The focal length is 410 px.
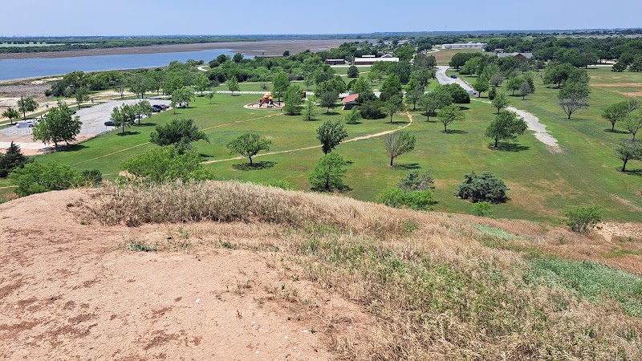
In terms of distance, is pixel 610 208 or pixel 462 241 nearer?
pixel 462 241

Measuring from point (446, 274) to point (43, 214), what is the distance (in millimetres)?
13376

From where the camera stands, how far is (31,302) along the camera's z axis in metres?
9.48

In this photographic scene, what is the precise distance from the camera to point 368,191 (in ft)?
136

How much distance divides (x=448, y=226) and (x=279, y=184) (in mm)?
17307

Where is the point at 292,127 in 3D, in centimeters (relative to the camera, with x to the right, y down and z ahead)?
(-512, -945, 7425)

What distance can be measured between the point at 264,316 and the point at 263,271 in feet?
7.10

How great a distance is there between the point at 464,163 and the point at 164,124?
54713 millimetres

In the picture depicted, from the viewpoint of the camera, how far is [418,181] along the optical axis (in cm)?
4053

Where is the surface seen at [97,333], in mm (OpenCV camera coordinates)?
(-4591, 3140, 8484)

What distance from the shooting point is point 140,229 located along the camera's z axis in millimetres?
14234

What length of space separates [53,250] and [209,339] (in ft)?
21.6

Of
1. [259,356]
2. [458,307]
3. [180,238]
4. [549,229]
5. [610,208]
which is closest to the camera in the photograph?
[259,356]

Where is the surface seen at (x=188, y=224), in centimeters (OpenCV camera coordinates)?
(-478, 158, 1497)

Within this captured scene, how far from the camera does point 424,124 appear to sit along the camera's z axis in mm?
75000

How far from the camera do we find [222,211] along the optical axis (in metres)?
15.8

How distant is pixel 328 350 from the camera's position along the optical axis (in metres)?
8.12

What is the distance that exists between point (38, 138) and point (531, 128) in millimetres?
78237

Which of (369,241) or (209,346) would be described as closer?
(209,346)

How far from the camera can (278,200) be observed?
1706cm

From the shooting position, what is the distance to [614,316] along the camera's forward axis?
9977 millimetres

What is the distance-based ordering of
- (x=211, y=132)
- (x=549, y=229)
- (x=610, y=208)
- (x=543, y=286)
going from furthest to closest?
(x=211, y=132) > (x=610, y=208) > (x=549, y=229) > (x=543, y=286)

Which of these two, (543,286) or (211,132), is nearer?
(543,286)
